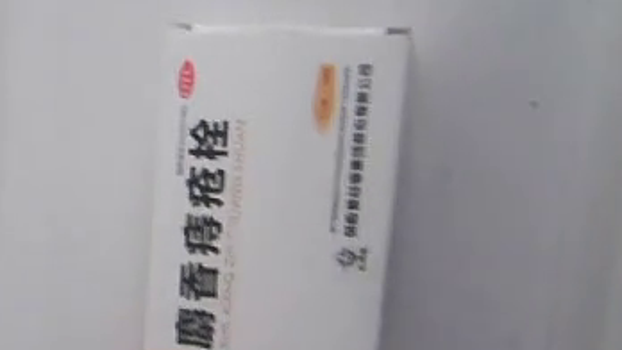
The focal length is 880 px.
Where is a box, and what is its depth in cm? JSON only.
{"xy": [281, 118], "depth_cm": 21.4}
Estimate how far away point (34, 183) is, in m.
0.261
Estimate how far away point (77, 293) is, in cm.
26.1
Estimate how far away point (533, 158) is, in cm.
23.4
